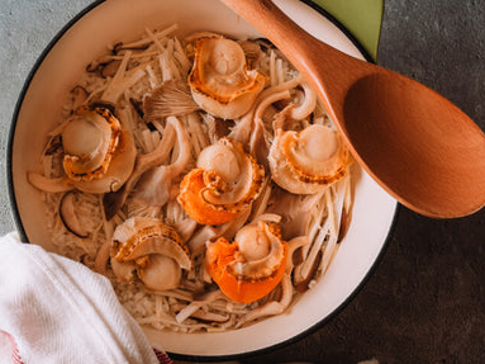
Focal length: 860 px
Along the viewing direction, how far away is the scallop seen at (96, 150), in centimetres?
Roughly 49.6 centimetres from the viewpoint.
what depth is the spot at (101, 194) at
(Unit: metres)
Maybe 0.514 metres.
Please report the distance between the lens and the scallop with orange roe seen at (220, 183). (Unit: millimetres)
Maybe 494 millimetres.
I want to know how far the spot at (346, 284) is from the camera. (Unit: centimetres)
Roughly 50.3 centimetres.
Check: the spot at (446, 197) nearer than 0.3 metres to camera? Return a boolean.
False
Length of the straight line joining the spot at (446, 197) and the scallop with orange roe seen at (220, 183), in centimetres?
Around 12.5 centimetres.
